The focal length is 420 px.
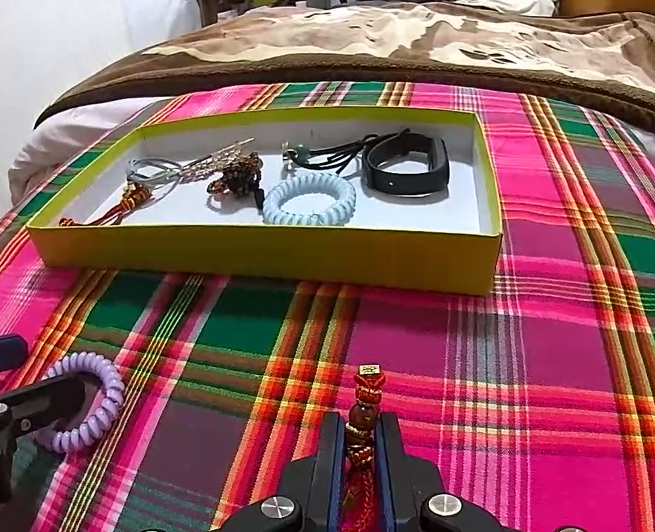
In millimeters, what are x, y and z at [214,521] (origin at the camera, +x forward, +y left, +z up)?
(113, 39, -81)

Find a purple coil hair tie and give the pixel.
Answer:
[106, 385]

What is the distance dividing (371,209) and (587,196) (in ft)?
0.475

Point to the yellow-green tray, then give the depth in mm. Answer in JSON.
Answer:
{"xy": [258, 257], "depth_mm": 189}

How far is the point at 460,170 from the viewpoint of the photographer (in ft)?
0.860

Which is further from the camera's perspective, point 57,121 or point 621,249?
point 57,121

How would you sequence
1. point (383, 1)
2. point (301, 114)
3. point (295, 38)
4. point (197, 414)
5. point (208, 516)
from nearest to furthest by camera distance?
point (208, 516), point (197, 414), point (301, 114), point (295, 38), point (383, 1)

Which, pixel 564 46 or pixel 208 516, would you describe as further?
pixel 564 46

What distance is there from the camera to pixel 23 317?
0.203 meters

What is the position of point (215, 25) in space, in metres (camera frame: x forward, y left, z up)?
(1.163, 0.375, 0.799)

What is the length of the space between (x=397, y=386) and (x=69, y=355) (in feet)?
0.496

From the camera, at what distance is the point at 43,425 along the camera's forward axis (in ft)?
0.422

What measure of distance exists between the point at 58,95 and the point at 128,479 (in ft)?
5.911

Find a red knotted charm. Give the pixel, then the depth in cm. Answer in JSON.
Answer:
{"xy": [369, 392], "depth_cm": 10.9}

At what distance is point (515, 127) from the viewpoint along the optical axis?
315 mm

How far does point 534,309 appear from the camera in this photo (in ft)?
0.549

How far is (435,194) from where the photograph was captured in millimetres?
239

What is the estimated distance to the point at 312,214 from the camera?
23.3 centimetres

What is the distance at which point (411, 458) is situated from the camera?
0.088m

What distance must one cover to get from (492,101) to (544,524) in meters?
0.374
